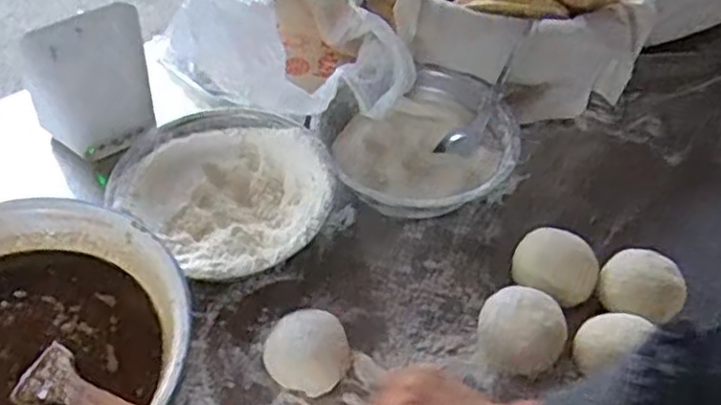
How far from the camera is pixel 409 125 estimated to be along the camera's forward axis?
0.71m

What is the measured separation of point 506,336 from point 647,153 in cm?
30.1

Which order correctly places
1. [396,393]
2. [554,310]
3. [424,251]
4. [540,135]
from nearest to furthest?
[396,393] < [554,310] < [424,251] < [540,135]

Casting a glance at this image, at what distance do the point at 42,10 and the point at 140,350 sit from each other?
6.445 feet

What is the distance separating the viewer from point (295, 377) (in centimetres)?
52.6

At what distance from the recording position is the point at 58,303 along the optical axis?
0.53m

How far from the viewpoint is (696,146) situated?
0.73 m

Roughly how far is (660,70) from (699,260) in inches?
10.21

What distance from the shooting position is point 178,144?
0.64 metres

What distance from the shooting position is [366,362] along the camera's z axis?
56.1cm

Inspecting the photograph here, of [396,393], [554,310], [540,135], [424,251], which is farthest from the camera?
[540,135]

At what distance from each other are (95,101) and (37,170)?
0.424ft

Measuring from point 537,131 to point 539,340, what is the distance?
0.27 metres

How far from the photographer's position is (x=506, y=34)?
667 mm

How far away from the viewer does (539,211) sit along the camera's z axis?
0.67m

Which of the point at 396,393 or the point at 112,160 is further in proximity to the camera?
the point at 112,160

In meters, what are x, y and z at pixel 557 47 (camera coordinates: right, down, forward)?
(0.190, -0.150, 0.680)

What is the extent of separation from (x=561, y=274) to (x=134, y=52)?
424 mm

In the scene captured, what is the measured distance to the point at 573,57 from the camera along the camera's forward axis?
27.38 inches

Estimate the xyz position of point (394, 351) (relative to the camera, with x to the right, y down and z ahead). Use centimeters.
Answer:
(2.8, 12.1, 57.0)

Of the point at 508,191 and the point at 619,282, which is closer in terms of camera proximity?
the point at 619,282

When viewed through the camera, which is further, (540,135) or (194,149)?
(540,135)

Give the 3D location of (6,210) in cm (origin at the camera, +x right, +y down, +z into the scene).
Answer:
(-27.4, 0.6, 54.2)
